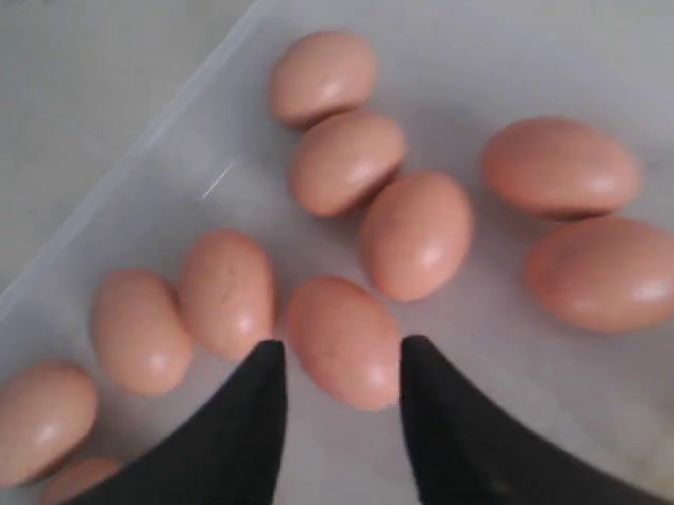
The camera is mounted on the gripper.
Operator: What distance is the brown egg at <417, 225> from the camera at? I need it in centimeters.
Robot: Depth: 19.8 cm.
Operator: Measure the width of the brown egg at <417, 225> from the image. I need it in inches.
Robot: Just about 2.1 in.
